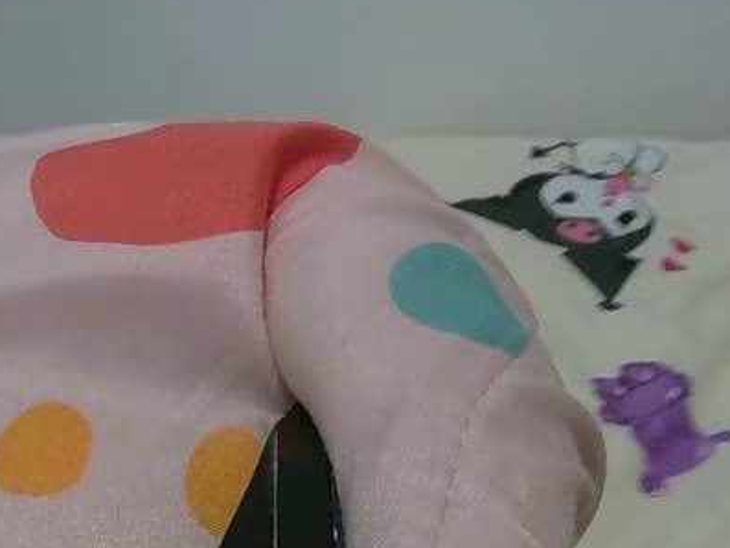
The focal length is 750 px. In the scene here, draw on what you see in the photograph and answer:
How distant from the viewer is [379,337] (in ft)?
0.287

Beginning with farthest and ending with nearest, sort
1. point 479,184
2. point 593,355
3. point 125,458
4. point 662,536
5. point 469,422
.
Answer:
point 479,184 > point 593,355 > point 662,536 > point 125,458 > point 469,422

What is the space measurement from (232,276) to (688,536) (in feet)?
1.459

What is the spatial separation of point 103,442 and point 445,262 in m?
0.053

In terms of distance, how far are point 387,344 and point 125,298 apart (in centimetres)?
4.7

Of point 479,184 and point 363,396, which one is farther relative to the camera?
point 479,184

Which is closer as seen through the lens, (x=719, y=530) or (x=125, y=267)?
(x=125, y=267)

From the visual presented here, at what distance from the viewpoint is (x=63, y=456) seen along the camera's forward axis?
0.096 m

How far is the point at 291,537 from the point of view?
0.074m

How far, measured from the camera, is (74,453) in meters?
0.096

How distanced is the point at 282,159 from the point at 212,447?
0.052 metres

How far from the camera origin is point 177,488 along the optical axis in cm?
9.5

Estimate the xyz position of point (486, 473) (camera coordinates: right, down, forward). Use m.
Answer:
(0.011, 0.019, 0.070)

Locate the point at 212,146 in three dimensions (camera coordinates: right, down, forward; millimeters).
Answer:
(-27, -22, 130)

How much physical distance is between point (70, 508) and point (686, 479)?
0.493 m

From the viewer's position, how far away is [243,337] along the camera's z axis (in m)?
0.110

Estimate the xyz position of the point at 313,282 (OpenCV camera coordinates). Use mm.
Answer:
(-7, 1, 103)

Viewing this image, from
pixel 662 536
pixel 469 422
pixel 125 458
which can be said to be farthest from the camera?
pixel 662 536

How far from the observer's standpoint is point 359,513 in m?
0.071

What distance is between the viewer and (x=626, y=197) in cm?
78.3

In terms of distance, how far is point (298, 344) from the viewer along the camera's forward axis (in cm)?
9.9

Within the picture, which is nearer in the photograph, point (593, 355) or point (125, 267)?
point (125, 267)

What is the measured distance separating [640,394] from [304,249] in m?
0.513
